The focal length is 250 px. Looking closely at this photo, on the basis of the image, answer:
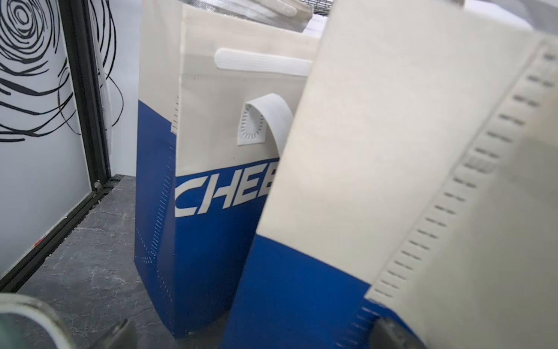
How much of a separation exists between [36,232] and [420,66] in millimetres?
494

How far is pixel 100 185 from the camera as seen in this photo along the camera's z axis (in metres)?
0.470

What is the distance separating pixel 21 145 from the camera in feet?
1.008

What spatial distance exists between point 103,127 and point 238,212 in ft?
1.319

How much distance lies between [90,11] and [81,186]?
0.280m

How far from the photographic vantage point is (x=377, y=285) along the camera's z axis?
3.49 inches

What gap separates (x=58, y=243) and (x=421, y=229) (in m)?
0.434

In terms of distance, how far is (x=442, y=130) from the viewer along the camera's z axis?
70 millimetres

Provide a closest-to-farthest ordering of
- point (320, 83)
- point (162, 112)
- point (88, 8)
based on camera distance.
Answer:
1. point (320, 83)
2. point (162, 112)
3. point (88, 8)

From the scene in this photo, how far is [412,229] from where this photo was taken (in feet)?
0.262

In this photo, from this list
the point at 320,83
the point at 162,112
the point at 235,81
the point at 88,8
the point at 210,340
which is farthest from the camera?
the point at 88,8

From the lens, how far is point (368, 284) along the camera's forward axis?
8.9cm

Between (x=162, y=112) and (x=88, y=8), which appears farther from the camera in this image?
(x=88, y=8)

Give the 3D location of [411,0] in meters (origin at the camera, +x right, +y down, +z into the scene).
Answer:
(0.030, -0.038, 0.064)

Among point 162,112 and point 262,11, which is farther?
point 262,11

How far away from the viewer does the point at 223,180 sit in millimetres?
177

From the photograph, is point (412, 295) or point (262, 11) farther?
point (262, 11)

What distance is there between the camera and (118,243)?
1.064 ft

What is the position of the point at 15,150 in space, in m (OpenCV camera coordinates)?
(-0.350, -0.031, 0.298)

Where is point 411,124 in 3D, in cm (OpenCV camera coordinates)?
(3.5, -1.2, 7.2)

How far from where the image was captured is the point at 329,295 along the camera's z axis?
0.096 meters

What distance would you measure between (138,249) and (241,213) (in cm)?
15.4

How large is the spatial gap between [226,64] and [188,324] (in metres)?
0.225
